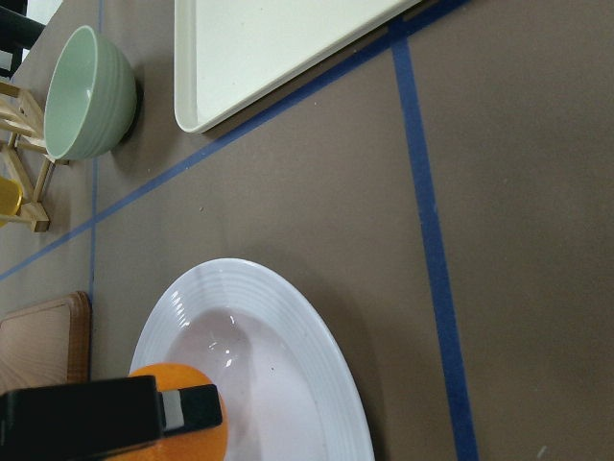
[request] Is the spot at (160, 265) further away from the camera than the spot at (417, 206)?
[reply] Yes
[request] Is the spot at (403, 279) further away from the camera than the spot at (170, 38)?
[reply] No
[request] Is the spot at (151, 238) further away from the camera than the spot at (519, 53)?
[reply] Yes
[request] the depth at the spot at (191, 20)? (in m) Digits only.
[reply] 0.39
[request] Please compute the straight-line distance between the spot at (151, 238) and the spot at (170, 38). (in m) Digits only.
[reply] 0.19
